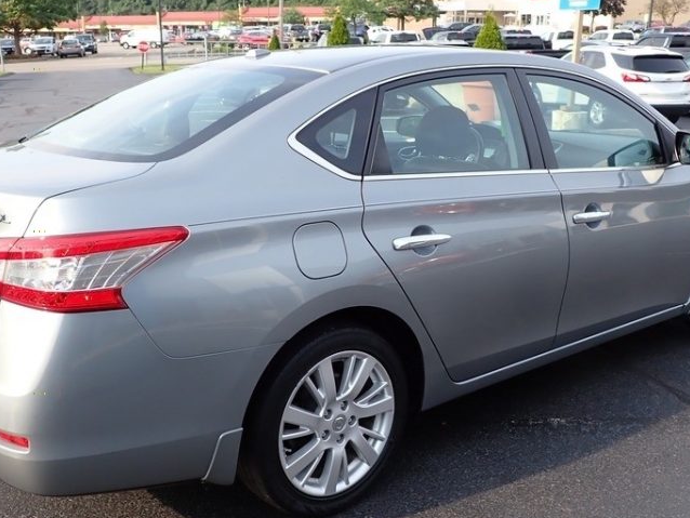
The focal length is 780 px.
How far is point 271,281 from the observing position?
256 centimetres

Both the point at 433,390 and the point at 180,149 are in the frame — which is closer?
the point at 180,149

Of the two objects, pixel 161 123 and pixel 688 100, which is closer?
pixel 161 123

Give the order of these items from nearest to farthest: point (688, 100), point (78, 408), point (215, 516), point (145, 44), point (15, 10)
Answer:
1. point (78, 408)
2. point (215, 516)
3. point (688, 100)
4. point (145, 44)
5. point (15, 10)

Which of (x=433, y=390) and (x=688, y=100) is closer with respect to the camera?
(x=433, y=390)

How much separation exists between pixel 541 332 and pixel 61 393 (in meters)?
2.11

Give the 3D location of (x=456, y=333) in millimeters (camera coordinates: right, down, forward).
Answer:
(454, 302, 3185)

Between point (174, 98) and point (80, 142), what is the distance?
0.47m

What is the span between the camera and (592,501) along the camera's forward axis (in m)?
3.11

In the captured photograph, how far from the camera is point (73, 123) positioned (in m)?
3.49

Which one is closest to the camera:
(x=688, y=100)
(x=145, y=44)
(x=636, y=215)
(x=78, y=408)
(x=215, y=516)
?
(x=78, y=408)

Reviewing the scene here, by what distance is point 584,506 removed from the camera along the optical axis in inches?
121

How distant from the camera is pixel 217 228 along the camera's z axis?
2492mm

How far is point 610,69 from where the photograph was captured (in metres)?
16.2

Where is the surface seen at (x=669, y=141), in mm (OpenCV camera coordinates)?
(1718, -624, 4139)

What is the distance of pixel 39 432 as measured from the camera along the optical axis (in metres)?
2.32

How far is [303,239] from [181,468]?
0.85 m

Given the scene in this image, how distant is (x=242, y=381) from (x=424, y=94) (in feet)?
4.88

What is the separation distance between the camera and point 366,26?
172 ft

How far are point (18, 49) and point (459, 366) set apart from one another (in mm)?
60383

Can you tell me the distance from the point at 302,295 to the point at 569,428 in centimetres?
174

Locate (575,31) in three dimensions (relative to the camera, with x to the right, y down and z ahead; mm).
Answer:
(4983, -4904, 16823)

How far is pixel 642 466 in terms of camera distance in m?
3.37
